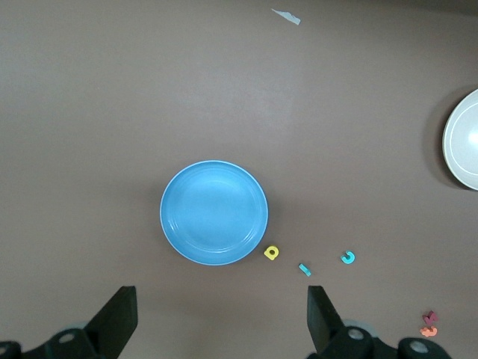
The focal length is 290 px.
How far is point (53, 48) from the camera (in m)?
0.507
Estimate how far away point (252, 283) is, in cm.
57.7
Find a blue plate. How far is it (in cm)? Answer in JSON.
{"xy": [213, 209], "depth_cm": 54.9}
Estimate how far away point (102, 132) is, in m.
0.530
